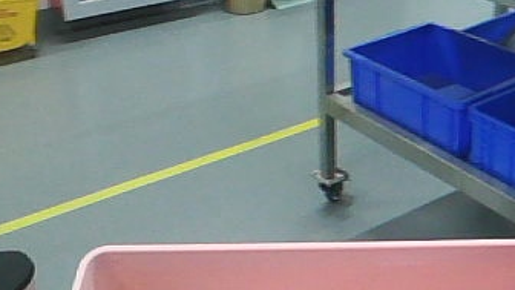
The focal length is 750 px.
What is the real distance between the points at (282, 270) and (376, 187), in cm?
201.6
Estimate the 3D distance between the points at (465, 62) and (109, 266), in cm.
190.4
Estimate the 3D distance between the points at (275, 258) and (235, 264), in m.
0.024
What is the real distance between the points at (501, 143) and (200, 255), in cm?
141.2
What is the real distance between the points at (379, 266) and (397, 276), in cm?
1.5
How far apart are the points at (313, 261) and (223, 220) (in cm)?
195.2
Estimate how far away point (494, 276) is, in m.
0.462
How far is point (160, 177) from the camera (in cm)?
251.0
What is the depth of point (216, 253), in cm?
43.8
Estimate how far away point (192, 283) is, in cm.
45.4
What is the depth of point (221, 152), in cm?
277.2
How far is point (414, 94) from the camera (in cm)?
202.3
